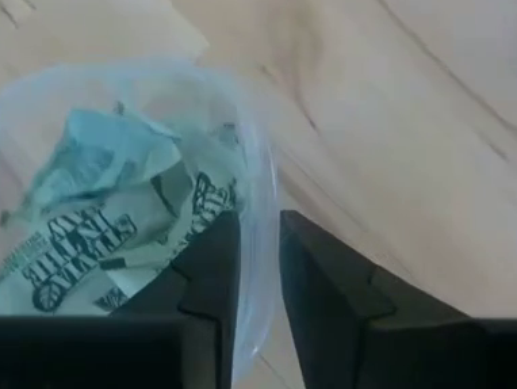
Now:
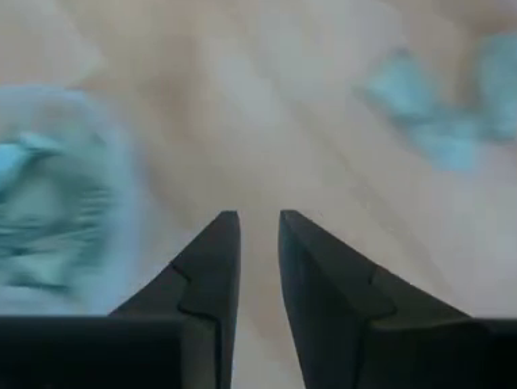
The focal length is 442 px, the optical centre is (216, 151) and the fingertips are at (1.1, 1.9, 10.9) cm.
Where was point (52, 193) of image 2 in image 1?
[151, 190]
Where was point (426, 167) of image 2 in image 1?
out of view
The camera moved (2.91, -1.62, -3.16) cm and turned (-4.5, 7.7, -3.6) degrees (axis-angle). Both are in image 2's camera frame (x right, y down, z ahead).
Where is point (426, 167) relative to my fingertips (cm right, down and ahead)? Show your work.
Match in image 1: out of view, so can't triangulate
Depth ≈ 19.1 cm
Right of the camera = (x - centre x) × depth / focal length = (426 - 216) × 19.1 / 442 = 9.1 cm
Down from the camera = (y - centre y) × depth / focal length = (167 - 151) × 19.1 / 442 = 0.7 cm
From the fingertips = (right, down, depth) - fingertips = (9.1, 0.7, 19.1) - (1.1, 1.9, 10.9) = (8.0, -1.2, 8.2) cm
If I closed now, would that point be between the fingertips? no
